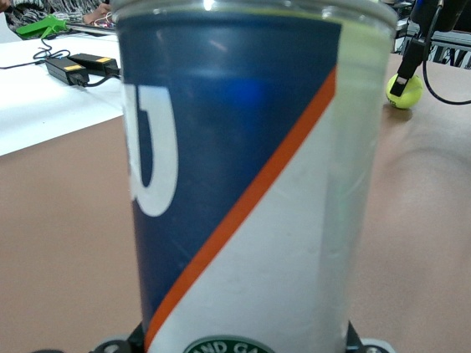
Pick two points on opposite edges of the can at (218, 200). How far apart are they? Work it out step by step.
Actual size ≈ 6.2 cm
Endpoints: (132, 200), (365, 200)
Size in the image = 365 - 132 = 233 px
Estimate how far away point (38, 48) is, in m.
0.888
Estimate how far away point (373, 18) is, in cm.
7.0
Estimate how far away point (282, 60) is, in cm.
6.5
